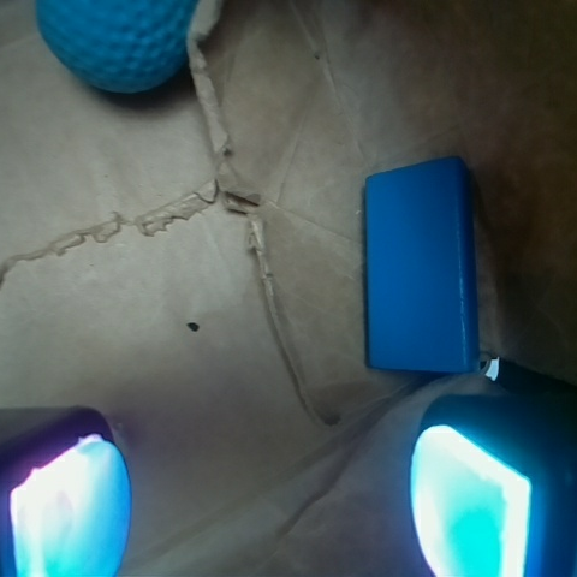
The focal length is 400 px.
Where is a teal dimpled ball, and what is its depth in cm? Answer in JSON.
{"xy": [123, 45], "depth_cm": 10.9}
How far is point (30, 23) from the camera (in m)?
0.129
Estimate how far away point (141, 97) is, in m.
0.142
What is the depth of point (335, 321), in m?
0.145
